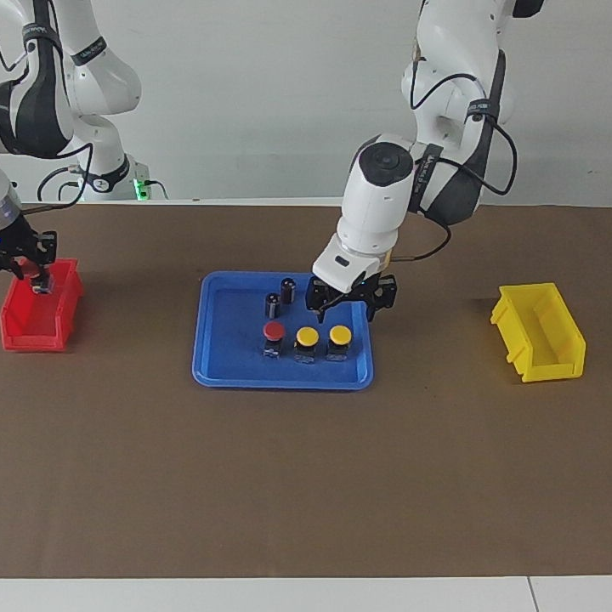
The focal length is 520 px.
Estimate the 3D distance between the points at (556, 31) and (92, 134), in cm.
138.9
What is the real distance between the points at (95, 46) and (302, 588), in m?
1.055
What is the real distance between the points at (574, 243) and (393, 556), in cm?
83.1
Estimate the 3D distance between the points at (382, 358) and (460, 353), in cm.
15.5
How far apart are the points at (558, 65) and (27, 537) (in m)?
1.914
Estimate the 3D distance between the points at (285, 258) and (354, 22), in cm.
84.0
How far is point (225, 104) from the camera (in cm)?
171.7
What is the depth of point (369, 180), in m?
0.655
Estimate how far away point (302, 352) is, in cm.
98.3
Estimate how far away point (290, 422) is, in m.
0.928
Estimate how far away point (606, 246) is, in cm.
119.6
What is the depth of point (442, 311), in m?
1.072
